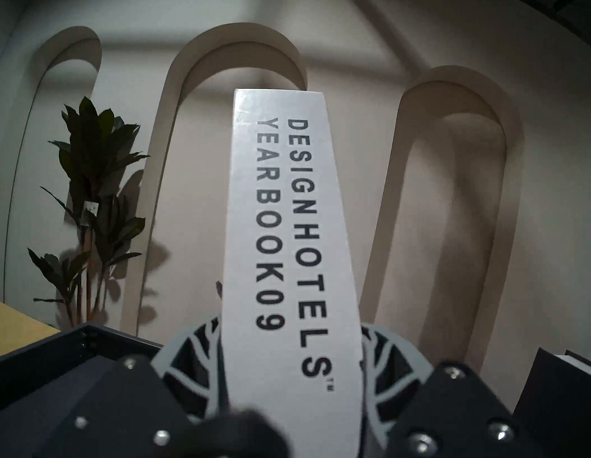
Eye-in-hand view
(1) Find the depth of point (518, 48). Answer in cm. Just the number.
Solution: 138.9
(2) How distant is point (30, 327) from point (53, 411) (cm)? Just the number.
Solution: 42.0
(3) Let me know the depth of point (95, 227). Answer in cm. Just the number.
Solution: 130.7
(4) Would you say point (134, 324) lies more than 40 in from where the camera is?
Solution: yes
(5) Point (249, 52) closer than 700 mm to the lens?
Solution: no
